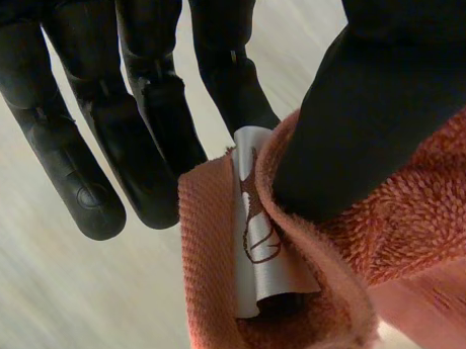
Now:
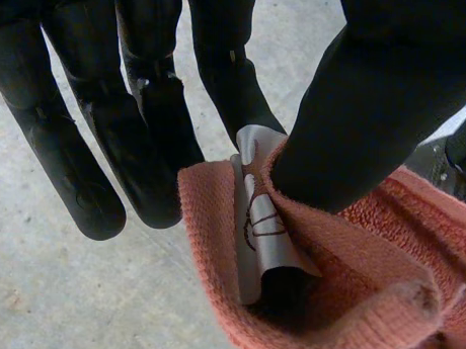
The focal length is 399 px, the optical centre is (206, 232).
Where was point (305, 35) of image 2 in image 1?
out of view
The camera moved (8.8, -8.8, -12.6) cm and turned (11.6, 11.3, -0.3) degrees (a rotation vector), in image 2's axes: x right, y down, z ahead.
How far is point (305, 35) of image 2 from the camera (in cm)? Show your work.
In image 1: out of view, so can't triangulate
Depth: about 90.1 cm
